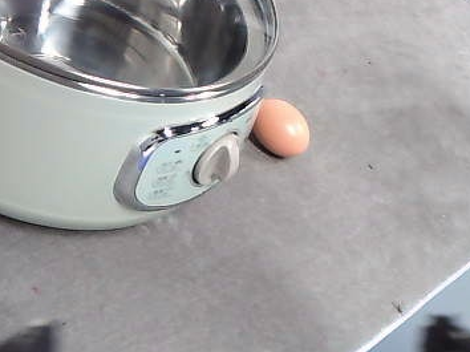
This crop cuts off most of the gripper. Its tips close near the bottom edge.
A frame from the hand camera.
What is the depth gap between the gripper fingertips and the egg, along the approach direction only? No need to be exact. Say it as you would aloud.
Forty centimetres
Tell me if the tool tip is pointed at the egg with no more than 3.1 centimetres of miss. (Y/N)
N
